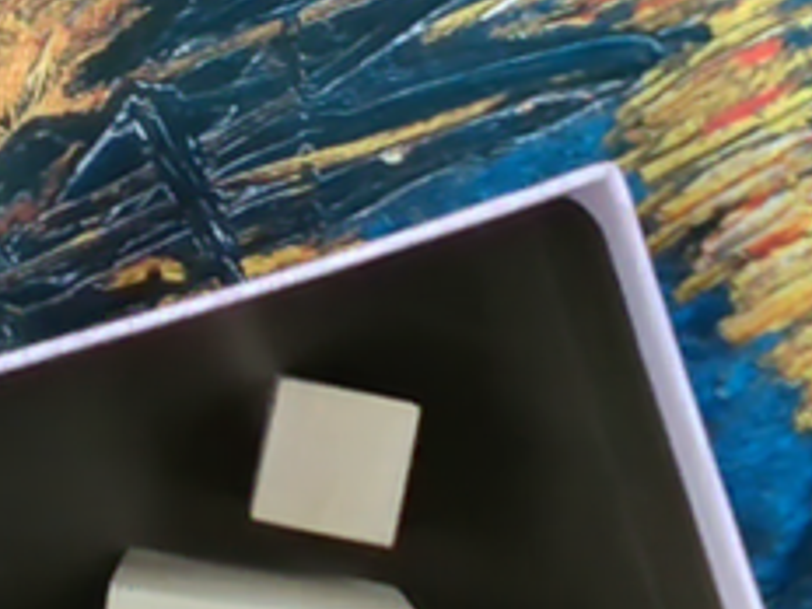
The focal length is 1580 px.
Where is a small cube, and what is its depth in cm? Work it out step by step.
Location: (341, 432)
Edge pixels: (321, 534), (349, 390)
Size in pixels = sqrt((349 - 321)**2 + (534 - 390)**2) = 147 px
Real size ~ 3.1 cm
Depth = focal length * real size / size in pixels = 1580 * 3.1 / 147 = 33.3 cm
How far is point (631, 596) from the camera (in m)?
0.352
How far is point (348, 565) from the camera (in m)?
0.353
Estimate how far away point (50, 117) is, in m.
0.356
